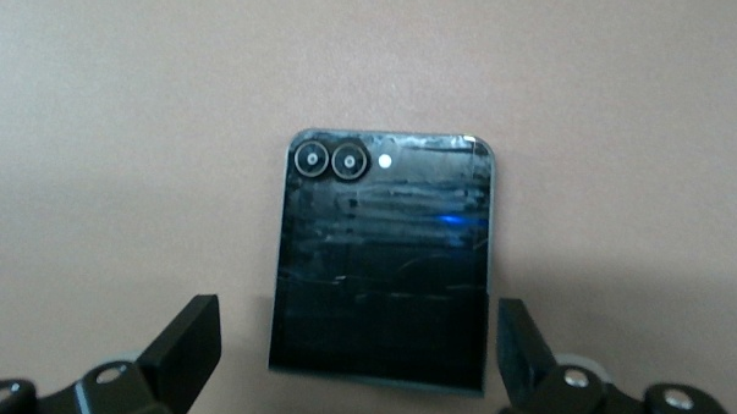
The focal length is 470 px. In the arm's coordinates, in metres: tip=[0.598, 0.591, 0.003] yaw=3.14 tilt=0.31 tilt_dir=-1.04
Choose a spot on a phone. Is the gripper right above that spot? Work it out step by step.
Phone: at (381, 294)
Where the gripper would land: (363, 309)
Error right in the image ≈ 0.008 m
Error up in the image ≈ 0.005 m
Image right, in the arm's axes = (cos(yaw), sin(yaw)) = (cos(3.14), sin(3.14)) = (-1.000, 0.002)
Image up, in the arm's axes = (-sin(yaw), cos(yaw)) = (-0.002, -1.000)
Move = error right * image right + error up * image up = 0.008 * (-1.000, 0.002) + 0.005 * (-0.002, -1.000) = (-0.008, -0.005) m
New position = tip + move = (0.598, 0.591) + (-0.008, -0.005) = (0.590, 0.586) m
Distance to move = sqrt((-0.008)^2 + (-0.005)^2) = 0.009 m
Lined up (within 0.02 m)? 0.009 < 0.02, so yes
